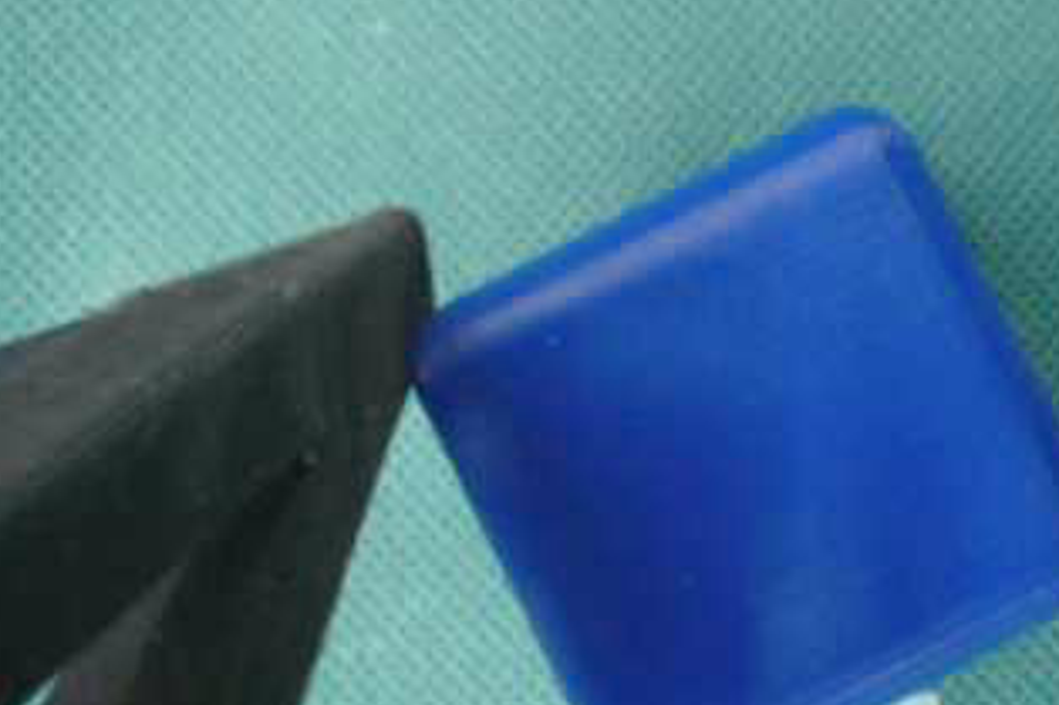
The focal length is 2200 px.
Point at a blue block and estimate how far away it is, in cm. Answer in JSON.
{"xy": [750, 430], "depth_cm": 14.8}
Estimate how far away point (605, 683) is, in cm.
14.7
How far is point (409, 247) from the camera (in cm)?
15.6
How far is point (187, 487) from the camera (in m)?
0.115
